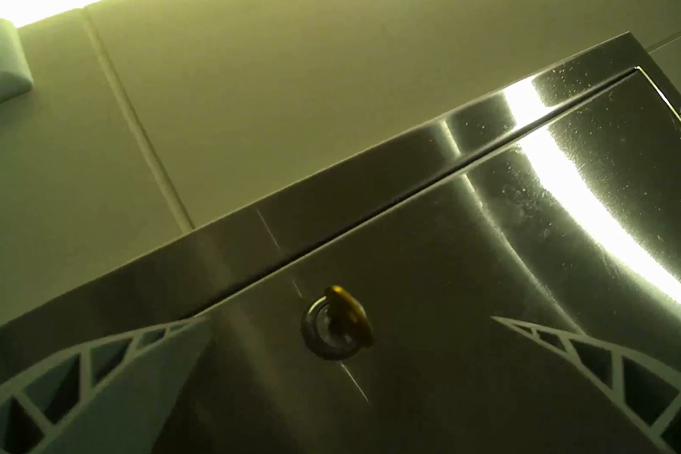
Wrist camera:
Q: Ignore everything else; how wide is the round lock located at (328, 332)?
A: 23 mm
